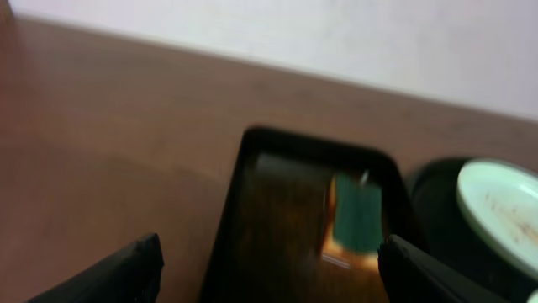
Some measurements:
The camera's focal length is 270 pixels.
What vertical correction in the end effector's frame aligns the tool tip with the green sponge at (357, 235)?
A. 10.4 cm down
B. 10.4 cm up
A.

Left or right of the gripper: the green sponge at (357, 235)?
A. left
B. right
B.

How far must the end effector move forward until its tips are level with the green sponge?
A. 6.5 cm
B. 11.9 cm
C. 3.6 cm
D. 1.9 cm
B.

